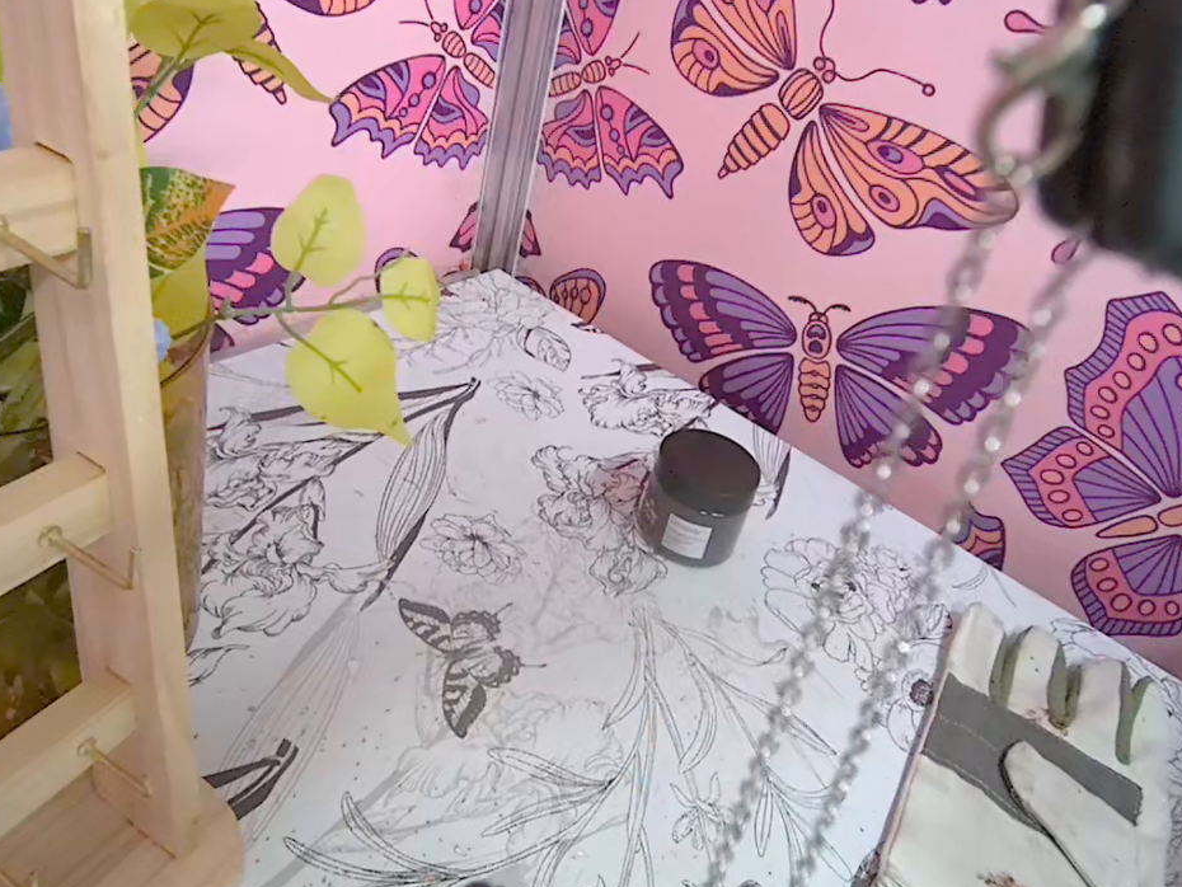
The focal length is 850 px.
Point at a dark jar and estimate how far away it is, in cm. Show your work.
Location: (704, 477)
Edge pixels: (675, 561), (719, 435)
Size in the image = √((719 − 675)² + (561 − 435)²) = 133 px
Physical size ≈ 8.5 cm
Depth = focal length × physical size ÷ size in the image = 850 × 8.5 ÷ 133 = 54.3 cm
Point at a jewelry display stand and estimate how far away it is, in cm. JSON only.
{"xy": [112, 841], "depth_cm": 34.0}
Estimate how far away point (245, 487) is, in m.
0.53
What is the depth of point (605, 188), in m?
0.80
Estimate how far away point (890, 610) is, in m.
0.59
